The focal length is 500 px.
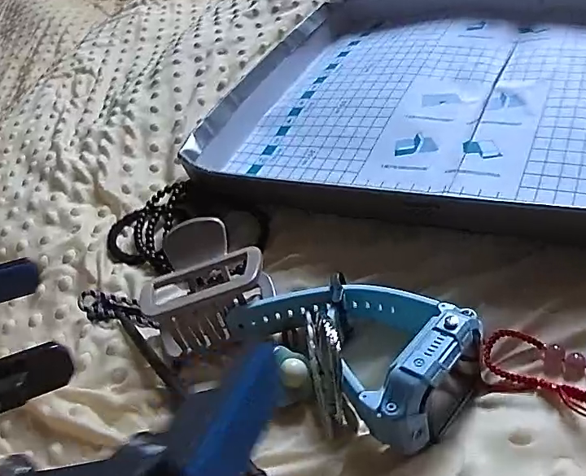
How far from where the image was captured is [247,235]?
0.962 feet

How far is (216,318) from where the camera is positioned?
0.219 m

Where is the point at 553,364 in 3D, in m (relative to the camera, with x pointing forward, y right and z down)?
(0.160, 0.092, 0.048)

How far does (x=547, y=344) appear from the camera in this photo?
0.168 meters

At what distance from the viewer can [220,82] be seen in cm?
43.2

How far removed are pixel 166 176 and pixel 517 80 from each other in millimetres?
258

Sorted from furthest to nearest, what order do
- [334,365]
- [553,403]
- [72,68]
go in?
1. [72,68]
2. [334,365]
3. [553,403]

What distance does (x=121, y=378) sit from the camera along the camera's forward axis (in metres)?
0.227

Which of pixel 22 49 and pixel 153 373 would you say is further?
pixel 22 49

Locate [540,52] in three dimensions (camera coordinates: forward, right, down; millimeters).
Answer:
(301, 168, -132)

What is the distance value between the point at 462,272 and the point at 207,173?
167mm

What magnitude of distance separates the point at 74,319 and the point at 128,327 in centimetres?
4.7

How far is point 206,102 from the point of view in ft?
1.355

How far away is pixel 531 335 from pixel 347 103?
22.5 centimetres

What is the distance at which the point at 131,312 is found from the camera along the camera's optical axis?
0.853 feet

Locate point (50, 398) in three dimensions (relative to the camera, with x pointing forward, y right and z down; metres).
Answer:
(0.219, -0.125, 0.077)

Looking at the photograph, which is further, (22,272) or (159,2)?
(159,2)

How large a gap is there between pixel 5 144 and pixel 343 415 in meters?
0.430

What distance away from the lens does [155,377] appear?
0.727ft

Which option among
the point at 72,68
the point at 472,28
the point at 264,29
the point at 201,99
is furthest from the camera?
the point at 72,68

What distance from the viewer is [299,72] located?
415 millimetres

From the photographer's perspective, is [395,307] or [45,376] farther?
[395,307]

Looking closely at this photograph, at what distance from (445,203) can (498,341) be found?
6.5 cm
